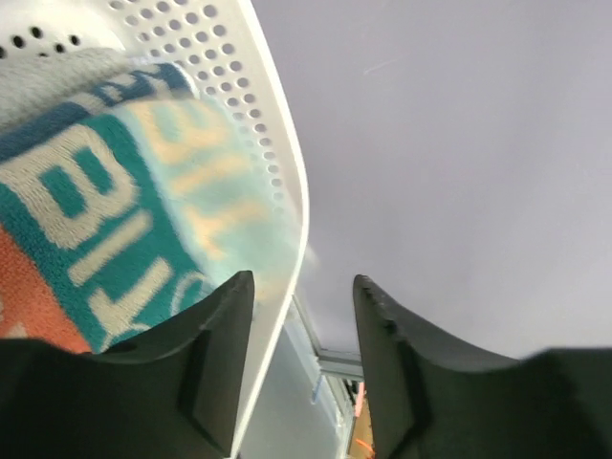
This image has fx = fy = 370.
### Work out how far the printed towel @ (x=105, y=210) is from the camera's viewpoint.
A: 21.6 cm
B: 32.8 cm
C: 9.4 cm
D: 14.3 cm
D

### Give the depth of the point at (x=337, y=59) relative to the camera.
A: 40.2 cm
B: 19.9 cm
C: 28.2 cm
C

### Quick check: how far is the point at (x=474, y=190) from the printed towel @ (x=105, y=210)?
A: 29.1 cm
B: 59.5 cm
A

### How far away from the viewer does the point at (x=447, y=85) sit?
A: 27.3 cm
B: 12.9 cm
A

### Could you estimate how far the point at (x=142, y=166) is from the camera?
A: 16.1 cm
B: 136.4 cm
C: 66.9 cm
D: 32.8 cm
A

